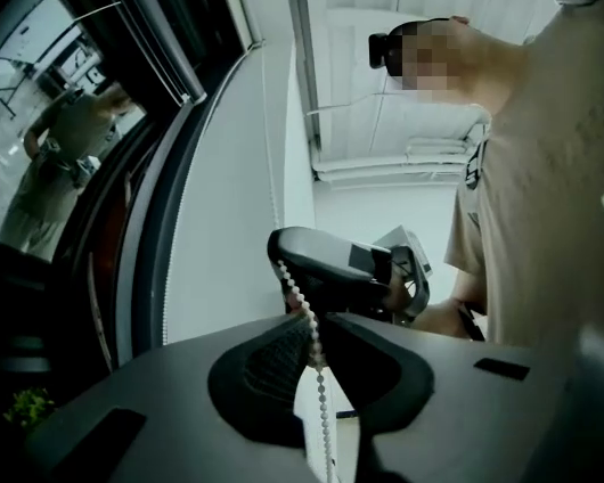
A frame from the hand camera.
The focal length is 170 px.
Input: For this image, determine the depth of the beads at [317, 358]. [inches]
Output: 4.0 in
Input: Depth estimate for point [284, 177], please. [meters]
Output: 0.304 m
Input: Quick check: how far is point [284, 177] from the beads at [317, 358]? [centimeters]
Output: 28.5 cm
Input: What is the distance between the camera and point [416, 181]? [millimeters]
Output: 1824 mm
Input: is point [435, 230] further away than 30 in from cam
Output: Yep
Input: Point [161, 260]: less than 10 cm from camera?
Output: Nope
